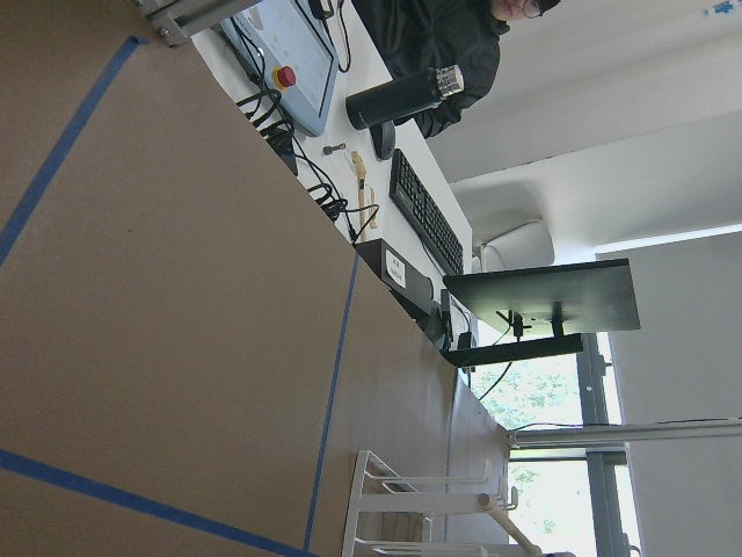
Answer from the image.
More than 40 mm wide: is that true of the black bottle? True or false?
True.

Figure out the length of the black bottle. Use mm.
229 mm.

